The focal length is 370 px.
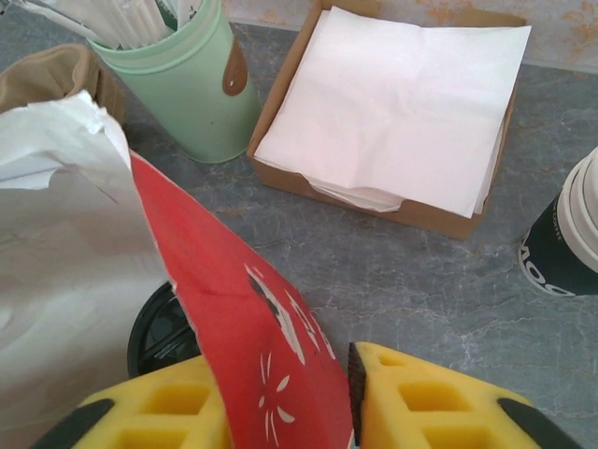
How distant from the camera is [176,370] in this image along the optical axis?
75 millimetres

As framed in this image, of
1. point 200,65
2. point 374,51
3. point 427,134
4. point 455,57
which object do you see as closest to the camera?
point 200,65

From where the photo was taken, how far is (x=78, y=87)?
1.100ft

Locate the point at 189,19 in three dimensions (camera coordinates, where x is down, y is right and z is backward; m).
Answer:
(-0.145, -0.081, -0.260)

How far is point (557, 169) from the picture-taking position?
1.104 feet

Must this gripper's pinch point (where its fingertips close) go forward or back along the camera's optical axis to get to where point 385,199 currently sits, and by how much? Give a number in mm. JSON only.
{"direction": "forward", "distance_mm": 210}

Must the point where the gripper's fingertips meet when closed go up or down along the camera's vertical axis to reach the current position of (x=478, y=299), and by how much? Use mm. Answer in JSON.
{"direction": "down", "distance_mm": 31}

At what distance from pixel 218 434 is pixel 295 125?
31.7 centimetres

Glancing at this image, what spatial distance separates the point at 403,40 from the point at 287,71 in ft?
0.399

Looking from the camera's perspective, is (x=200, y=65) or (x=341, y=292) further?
(x=341, y=292)

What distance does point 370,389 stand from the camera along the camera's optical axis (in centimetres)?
6.8

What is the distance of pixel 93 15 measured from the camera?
22.4 centimetres

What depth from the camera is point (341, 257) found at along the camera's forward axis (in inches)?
13.34

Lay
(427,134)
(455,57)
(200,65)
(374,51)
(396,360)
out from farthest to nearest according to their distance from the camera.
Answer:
(374,51) → (455,57) → (427,134) → (200,65) → (396,360)

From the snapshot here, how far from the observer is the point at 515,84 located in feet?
1.031

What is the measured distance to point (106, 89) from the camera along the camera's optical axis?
36.8 centimetres

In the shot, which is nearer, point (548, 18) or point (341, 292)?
point (341, 292)

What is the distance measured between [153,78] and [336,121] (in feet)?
0.529

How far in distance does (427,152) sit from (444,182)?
0.110 ft

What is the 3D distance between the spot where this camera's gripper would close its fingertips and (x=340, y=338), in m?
0.231

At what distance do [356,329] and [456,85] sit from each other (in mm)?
237

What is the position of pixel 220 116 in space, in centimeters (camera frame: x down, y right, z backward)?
(-9.8, -7.7, -34.1)

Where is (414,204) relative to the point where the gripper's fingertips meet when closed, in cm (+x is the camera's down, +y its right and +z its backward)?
(-4.9, 8.9, -20.0)

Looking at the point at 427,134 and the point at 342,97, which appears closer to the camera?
the point at 427,134

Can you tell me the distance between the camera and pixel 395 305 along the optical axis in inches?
12.42

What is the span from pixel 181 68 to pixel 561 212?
0.936 feet

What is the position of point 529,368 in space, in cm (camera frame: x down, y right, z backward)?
(11.4, 17.7, -28.2)
